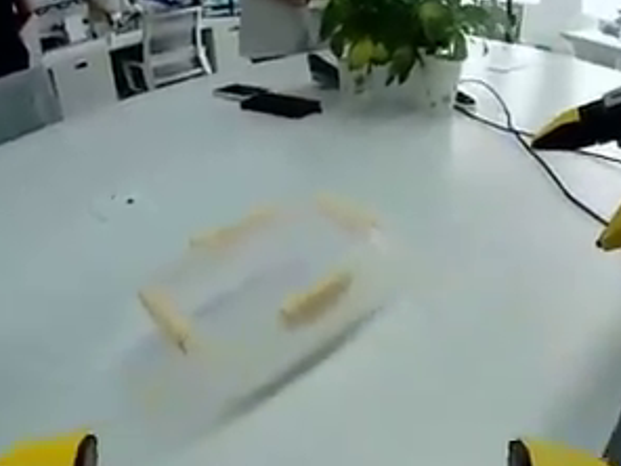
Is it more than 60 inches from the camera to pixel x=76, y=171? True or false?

False

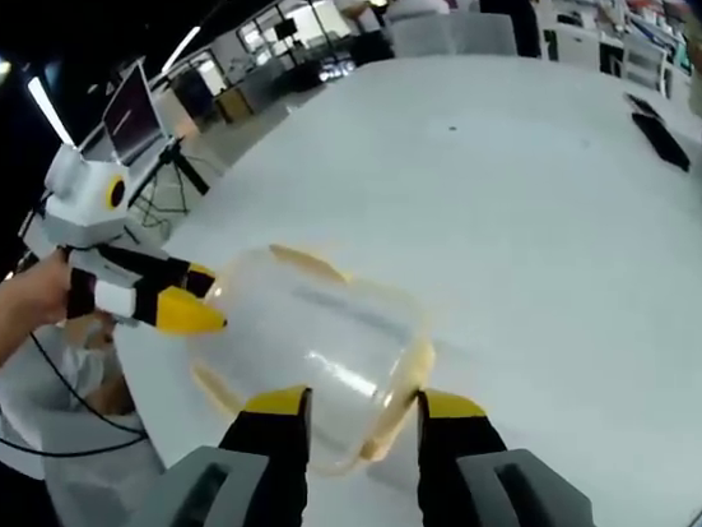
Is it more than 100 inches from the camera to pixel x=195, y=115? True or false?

True

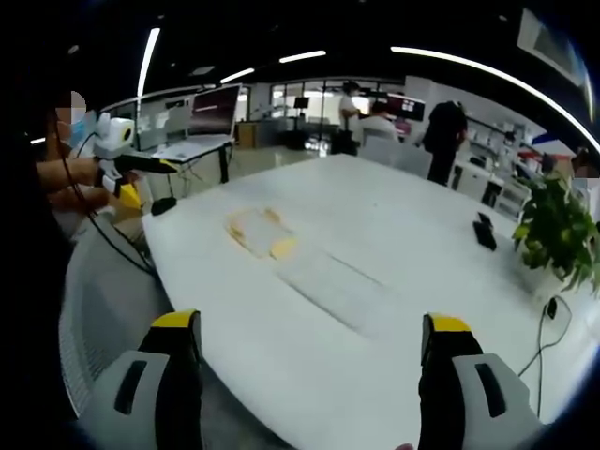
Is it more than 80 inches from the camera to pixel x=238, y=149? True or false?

True

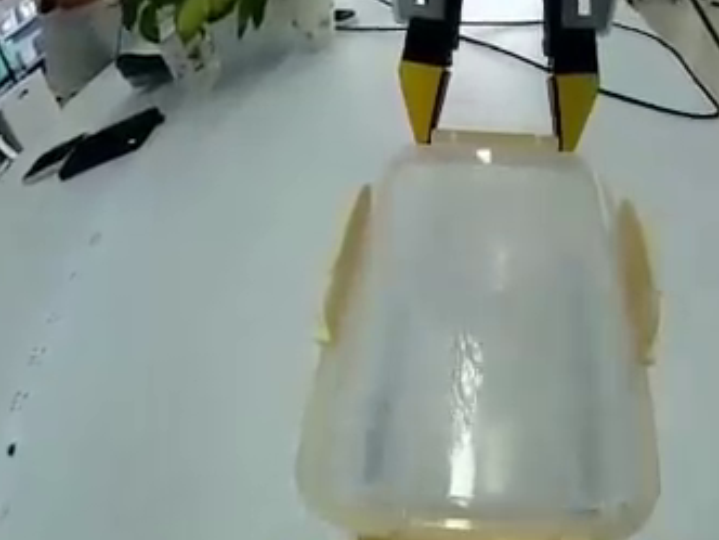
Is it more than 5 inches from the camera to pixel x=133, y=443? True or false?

True

